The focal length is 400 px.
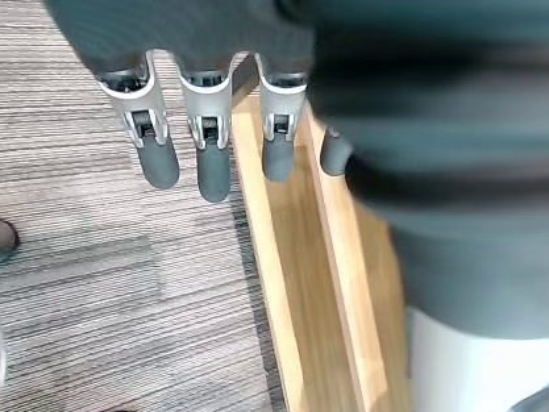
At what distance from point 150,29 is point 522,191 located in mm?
69

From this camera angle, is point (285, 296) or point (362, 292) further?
point (285, 296)

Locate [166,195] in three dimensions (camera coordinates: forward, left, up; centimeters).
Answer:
(57.3, 15.9, 1.5)

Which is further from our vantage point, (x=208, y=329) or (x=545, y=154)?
(x=208, y=329)

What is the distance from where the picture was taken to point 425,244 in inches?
2.46

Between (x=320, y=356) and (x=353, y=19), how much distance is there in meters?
0.560

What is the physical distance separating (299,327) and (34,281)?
35.6cm

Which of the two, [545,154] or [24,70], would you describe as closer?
[545,154]

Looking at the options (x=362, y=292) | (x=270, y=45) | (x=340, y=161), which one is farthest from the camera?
(x=362, y=292)

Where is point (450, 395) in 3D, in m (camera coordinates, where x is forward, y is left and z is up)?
(0.067, -0.029, -0.032)

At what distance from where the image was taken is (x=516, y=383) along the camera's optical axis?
63 millimetres

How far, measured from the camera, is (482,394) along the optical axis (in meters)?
0.064

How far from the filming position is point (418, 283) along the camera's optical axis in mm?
67

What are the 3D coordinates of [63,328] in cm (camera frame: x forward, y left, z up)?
(48.5, 27.5, -15.9)

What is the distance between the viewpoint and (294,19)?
0.220 ft

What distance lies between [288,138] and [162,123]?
0.048 metres

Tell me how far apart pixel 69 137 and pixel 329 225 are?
36.7 cm

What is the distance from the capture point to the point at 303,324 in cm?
55.2

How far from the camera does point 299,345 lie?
1.795 feet

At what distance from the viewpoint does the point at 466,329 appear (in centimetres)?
6.3

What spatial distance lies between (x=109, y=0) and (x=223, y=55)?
0.026 m

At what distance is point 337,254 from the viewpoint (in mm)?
377

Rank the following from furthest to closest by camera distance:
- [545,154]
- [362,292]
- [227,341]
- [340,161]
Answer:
[227,341] → [362,292] → [340,161] → [545,154]
